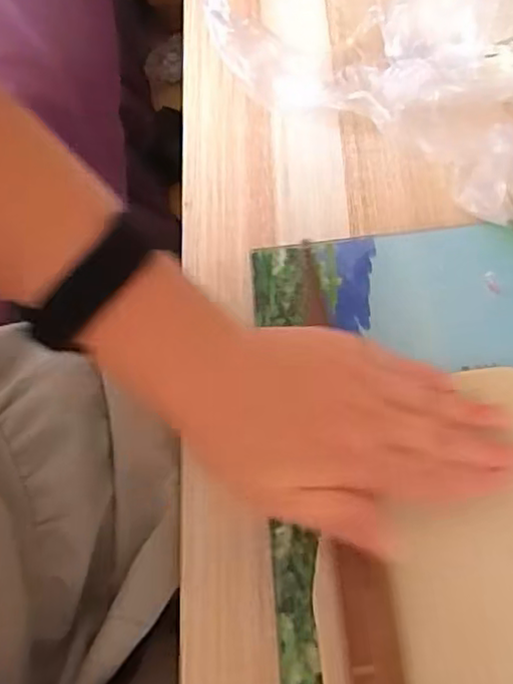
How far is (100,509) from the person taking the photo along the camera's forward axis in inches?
14.72

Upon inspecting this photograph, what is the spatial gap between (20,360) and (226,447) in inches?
6.58

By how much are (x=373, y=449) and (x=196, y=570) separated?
0.361 ft

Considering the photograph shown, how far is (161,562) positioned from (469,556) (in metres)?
0.159

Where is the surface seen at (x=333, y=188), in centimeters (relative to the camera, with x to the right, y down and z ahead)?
(4.9, -9.9, 40.5)

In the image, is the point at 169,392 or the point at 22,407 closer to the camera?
the point at 169,392

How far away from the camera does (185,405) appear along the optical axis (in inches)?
11.48

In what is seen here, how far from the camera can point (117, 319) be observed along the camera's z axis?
273 mm

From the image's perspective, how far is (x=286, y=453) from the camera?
28.7 centimetres

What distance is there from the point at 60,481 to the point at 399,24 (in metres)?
0.338

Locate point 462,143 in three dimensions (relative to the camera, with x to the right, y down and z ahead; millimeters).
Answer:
(128, -123, 381)

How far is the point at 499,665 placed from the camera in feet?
0.955

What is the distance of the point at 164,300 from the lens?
0.280 m

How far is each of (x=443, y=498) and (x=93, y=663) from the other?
18.1cm

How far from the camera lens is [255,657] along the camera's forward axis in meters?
0.332

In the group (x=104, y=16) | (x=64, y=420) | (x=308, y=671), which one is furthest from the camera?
(x=104, y=16)

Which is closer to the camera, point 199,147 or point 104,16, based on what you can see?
point 199,147

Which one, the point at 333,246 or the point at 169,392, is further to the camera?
the point at 333,246

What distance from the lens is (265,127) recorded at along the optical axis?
416mm

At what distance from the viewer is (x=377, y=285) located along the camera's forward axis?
0.376 meters

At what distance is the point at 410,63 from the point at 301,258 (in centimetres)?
14.1

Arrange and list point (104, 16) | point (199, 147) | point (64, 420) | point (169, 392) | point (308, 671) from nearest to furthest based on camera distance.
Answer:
point (169, 392), point (308, 671), point (64, 420), point (199, 147), point (104, 16)

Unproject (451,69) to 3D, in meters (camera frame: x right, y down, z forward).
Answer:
(0.122, -0.171, 0.379)
